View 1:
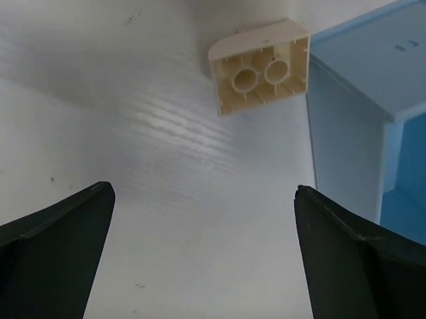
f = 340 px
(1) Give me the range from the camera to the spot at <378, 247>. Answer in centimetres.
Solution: Estimated at 7.8 centimeters.
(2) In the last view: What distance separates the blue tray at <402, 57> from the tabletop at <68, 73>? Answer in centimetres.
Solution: Somewhere around 14.7 centimeters.
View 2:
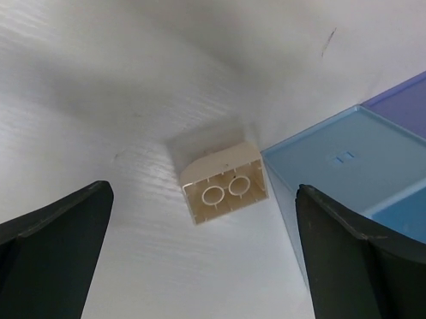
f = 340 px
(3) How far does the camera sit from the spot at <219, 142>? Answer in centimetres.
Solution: Its depth is about 19.5 centimeters.
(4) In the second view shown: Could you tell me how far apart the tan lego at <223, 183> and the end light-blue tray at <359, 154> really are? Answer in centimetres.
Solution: ~7.4 centimeters
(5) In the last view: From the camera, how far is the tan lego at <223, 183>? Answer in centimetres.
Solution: 18.8 centimeters.
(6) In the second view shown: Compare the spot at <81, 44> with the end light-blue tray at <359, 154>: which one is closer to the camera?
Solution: The nearer one is the spot at <81, 44>.
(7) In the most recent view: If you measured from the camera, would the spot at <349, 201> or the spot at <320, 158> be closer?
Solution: That's the spot at <349, 201>.
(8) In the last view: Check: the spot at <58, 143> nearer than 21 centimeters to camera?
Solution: yes
